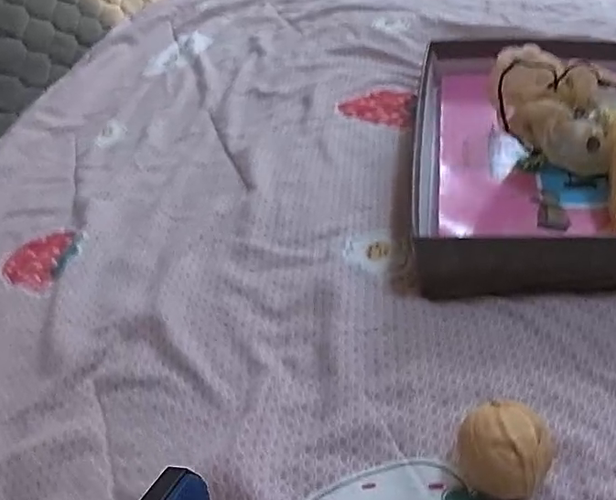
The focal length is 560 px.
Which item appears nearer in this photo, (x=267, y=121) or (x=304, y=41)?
(x=267, y=121)

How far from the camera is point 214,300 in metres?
0.28

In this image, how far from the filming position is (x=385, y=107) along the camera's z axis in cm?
40.0

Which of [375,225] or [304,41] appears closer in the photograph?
[375,225]

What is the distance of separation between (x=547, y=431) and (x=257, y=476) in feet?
0.35

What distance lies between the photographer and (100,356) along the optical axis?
0.26 metres

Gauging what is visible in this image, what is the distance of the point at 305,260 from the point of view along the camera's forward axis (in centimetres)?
29.3

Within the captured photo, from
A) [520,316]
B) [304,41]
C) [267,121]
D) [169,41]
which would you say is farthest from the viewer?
[169,41]

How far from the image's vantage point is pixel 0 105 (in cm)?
59.5

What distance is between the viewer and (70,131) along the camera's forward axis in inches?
18.30

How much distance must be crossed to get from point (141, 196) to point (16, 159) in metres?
0.18

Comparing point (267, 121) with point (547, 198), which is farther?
point (267, 121)

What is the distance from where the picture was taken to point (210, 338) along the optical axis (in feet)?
0.86

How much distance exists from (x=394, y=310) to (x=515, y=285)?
5.8cm

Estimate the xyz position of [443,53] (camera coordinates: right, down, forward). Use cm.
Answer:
(9.7, -15.3, 40.8)

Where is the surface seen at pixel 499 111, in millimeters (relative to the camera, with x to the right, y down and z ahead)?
(103, -79, 295)

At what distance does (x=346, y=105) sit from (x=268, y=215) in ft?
0.42

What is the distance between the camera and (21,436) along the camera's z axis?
0.23 meters

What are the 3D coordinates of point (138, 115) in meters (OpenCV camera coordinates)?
(-0.148, -0.115, 0.462)

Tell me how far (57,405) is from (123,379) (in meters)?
0.04

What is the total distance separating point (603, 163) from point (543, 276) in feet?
0.30

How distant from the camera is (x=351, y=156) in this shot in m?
0.36

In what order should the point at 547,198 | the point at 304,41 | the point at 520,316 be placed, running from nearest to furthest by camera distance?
the point at 520,316 → the point at 547,198 → the point at 304,41
